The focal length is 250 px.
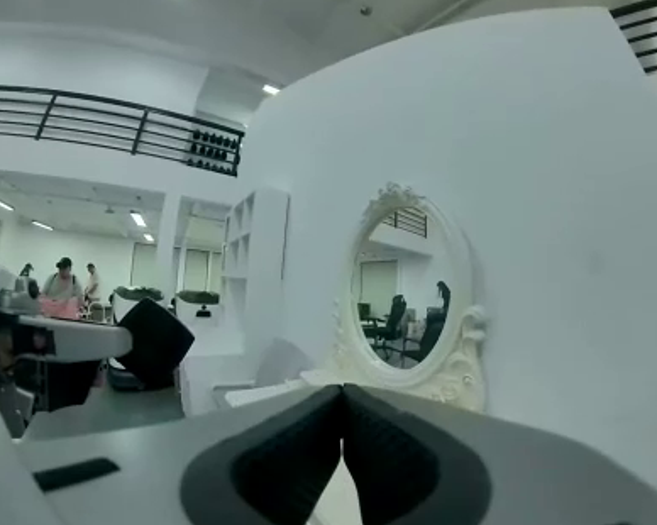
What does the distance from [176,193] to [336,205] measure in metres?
3.02

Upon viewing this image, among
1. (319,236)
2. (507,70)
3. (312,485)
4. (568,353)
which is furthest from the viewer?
(319,236)

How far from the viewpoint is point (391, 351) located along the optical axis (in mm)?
875

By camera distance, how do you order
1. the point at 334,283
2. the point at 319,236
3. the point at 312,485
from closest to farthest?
1. the point at 312,485
2. the point at 334,283
3. the point at 319,236

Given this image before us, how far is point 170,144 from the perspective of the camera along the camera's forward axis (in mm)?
3438

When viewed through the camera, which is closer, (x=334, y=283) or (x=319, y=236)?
(x=334, y=283)

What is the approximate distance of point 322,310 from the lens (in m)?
1.29

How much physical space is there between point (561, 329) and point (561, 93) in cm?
62.6

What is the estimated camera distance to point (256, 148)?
9.582 feet

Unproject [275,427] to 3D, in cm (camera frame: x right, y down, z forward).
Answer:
(-1.8, 5.4, 7.5)

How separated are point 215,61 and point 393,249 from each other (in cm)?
532.8

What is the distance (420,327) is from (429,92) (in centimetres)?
89.7

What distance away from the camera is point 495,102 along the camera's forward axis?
627 millimetres

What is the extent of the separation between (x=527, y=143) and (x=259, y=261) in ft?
5.08

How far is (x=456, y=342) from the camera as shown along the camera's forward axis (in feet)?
2.09

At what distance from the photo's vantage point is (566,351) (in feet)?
1.43

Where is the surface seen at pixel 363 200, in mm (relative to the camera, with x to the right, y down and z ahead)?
(155, -279, 1121)

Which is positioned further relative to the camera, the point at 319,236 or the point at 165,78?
the point at 165,78

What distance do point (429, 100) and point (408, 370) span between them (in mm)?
988

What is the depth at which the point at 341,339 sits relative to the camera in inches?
40.59

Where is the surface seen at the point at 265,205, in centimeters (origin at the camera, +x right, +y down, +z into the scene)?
(-44.2, -39.2, 172.8)

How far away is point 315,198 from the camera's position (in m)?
1.50

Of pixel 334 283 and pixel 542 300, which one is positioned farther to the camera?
pixel 334 283
